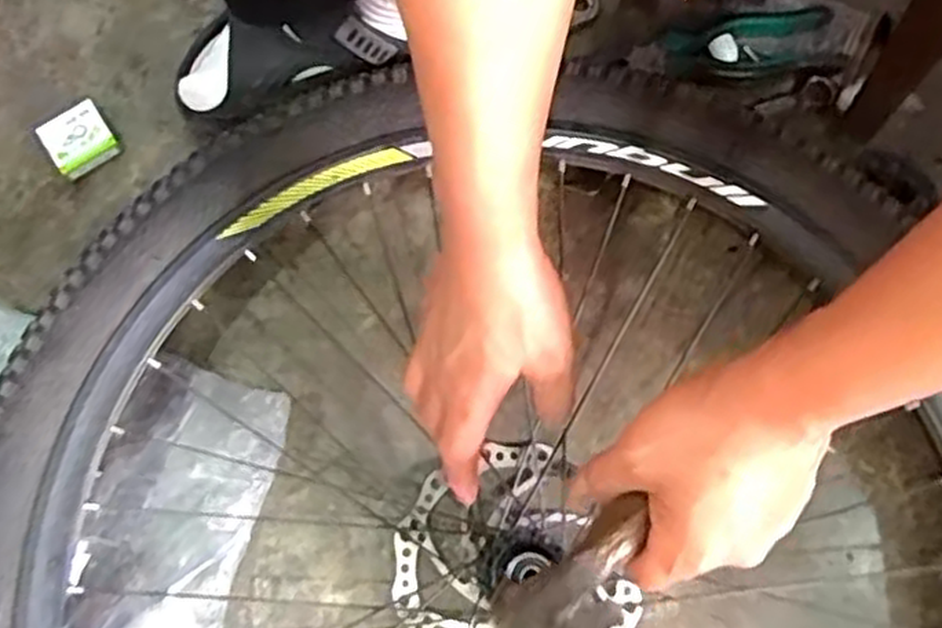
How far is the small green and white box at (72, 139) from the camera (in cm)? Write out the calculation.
Edge pixels: (49, 157), (107, 122)
Physical span ~ 5.2 cm
Span in pixels = sqrt((107 - 49)**2 + (157 - 122)**2) = 68 px
Focal length ~ 840 px
Depth = focal length * physical span / span in pixels = 840 * 5.2 / 68 = 64.2 cm
